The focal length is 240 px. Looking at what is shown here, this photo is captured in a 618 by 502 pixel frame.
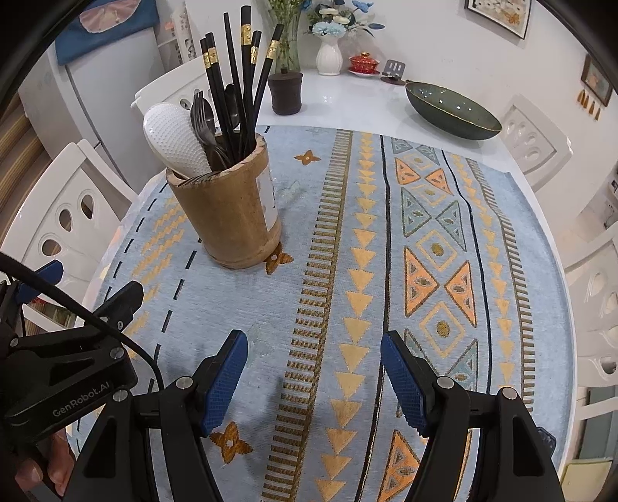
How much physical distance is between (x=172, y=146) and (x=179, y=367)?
20.9 centimetres

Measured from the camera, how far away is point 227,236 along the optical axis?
0.686ft

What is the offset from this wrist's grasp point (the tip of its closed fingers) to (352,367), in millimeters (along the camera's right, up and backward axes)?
(37, -50, -77)

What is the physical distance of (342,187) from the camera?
0.309 meters

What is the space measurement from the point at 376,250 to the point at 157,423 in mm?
255

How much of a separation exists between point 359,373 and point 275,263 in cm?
14.3

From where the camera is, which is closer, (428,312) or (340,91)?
(428,312)

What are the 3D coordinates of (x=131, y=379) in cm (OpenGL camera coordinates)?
(-8.1, -4.8, -7.7)

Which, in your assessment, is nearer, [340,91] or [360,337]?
[360,337]

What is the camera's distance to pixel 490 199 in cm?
31.7

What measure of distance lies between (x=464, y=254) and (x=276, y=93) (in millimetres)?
475

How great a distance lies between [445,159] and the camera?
1.211ft

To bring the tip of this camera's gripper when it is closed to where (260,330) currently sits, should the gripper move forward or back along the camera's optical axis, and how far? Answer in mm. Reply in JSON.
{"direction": "forward", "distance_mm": 95}

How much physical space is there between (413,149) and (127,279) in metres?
0.521

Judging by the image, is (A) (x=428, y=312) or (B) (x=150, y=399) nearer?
(B) (x=150, y=399)

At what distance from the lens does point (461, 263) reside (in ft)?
0.828

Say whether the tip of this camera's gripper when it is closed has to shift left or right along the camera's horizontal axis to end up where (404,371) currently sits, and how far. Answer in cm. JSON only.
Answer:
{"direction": "right", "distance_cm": 3.8}

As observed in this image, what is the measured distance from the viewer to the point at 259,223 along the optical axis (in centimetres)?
21.6

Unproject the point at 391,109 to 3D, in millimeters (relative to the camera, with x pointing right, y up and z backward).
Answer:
(206, 421, -477)

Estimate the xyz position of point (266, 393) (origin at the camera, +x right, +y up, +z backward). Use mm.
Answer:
(-40, -109, -196)

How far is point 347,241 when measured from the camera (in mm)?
269

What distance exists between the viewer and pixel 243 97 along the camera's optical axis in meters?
0.160

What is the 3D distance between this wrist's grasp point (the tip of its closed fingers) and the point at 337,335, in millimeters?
97

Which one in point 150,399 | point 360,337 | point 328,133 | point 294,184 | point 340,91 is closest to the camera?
point 150,399

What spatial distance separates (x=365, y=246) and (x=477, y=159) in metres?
0.391

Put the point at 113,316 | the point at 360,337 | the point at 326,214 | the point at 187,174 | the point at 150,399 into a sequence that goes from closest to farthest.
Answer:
the point at 150,399 → the point at 113,316 → the point at 187,174 → the point at 360,337 → the point at 326,214

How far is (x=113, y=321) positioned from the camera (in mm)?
92
